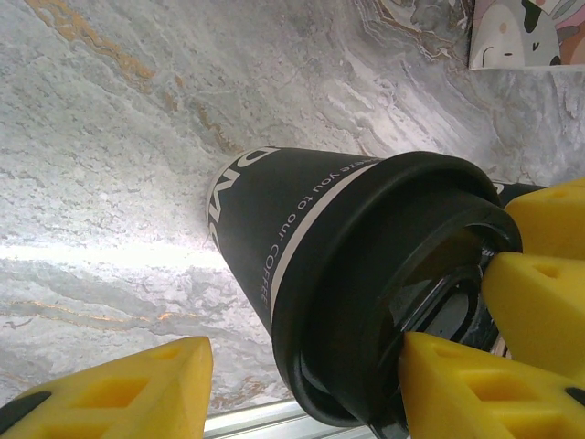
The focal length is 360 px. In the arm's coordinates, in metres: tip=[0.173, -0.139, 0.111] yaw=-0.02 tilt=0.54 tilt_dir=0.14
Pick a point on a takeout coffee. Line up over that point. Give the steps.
Takeout coffee: pixel (302, 238)
Where the gripper would land: (301, 355)
Error right in the picture ~ 0.005 m
Error up in the picture ~ 0.028 m
Picture right, in the arm's axes = (cos(yaw), sin(yaw)) = (cos(-0.02), sin(-0.02)) = (1.000, -0.020)
Picture up, in the arm's axes = (-sin(yaw), cos(yaw)) = (0.020, 1.000)
Move = error right * picture right + error up * picture up = 0.005 * (1.000, -0.020) + 0.028 * (0.020, 1.000) = (0.006, 0.028) m
Target = tip + move = (0.173, -0.139) + (0.006, 0.028) = (0.179, -0.111) m
Length of the move = sqrt(0.006**2 + 0.028**2) = 0.029 m
Lined up before moving (within 0.02 m)? 0.029 >= 0.02, so no
